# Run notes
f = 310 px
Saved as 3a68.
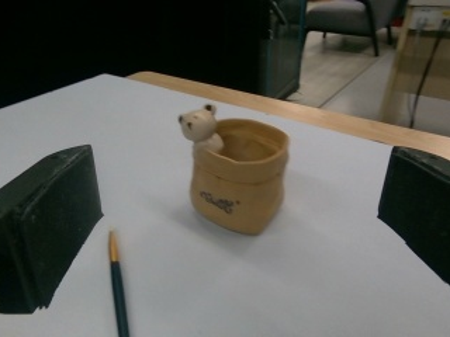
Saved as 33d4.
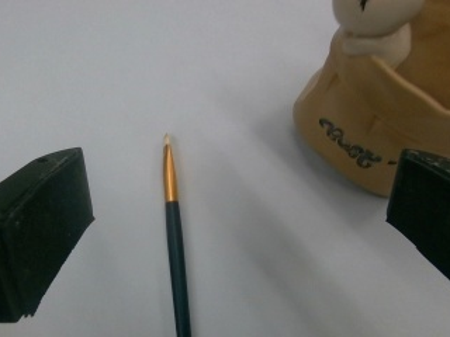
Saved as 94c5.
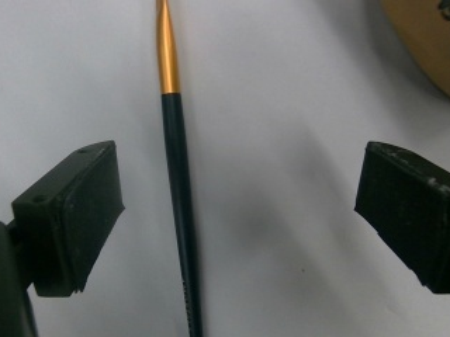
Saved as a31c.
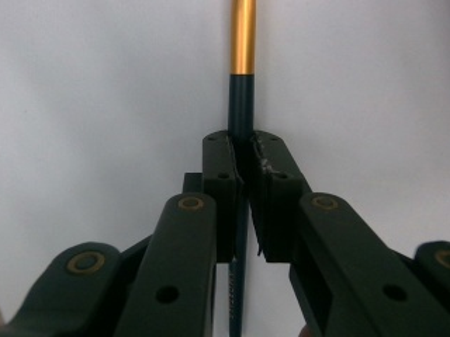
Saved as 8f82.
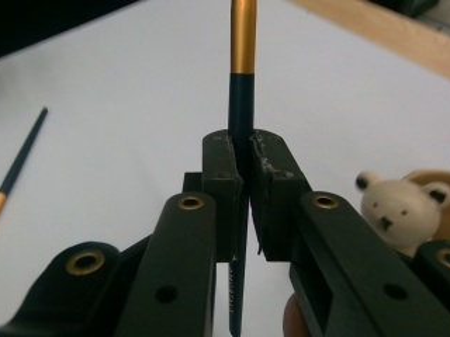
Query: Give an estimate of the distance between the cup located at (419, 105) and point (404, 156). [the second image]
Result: 3.0 cm
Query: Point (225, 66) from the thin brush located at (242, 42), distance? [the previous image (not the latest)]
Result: 1.0 cm
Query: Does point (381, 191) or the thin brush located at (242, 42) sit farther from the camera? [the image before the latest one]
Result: Point (381, 191)
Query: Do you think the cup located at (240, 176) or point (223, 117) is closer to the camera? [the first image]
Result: The cup located at (240, 176)
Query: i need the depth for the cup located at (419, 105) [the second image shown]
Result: 10.4 cm
